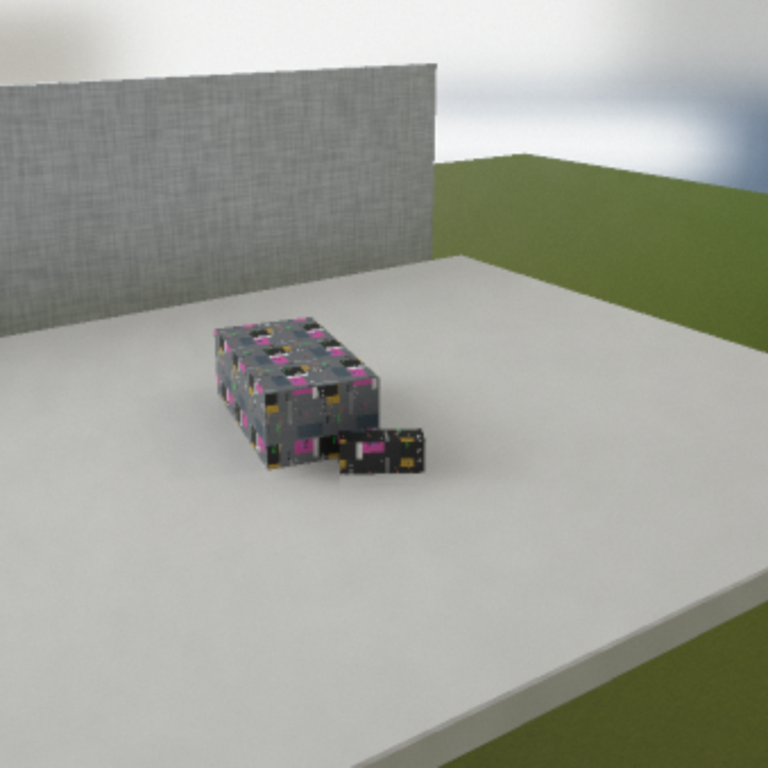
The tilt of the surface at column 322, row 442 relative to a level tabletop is 90°.
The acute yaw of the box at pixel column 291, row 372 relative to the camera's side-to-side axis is 67°.
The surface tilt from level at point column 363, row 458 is 90°.
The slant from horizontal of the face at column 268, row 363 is 0°.
